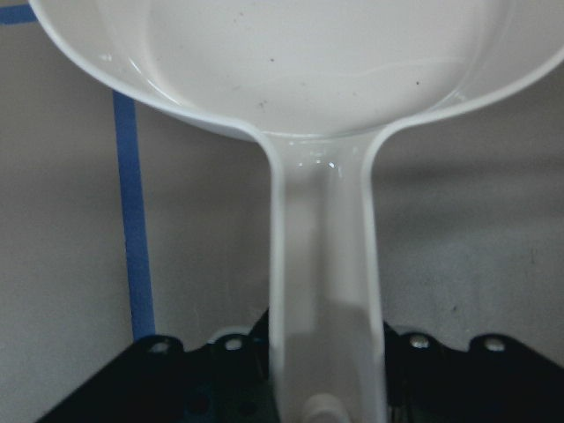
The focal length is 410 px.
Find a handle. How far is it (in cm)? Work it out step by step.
Location: (326, 316)
Endpoints: (270, 281), (376, 277)
Span in pixels = √((376 − 270)² + (281 − 277)²) = 106 px
Real span ≈ 3.4 cm
Depth = focal length × real span ÷ span in pixels = 410 × 3.4 ÷ 106 = 13.2 cm
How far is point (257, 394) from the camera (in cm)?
8.9
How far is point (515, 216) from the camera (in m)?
0.188
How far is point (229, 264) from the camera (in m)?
0.184
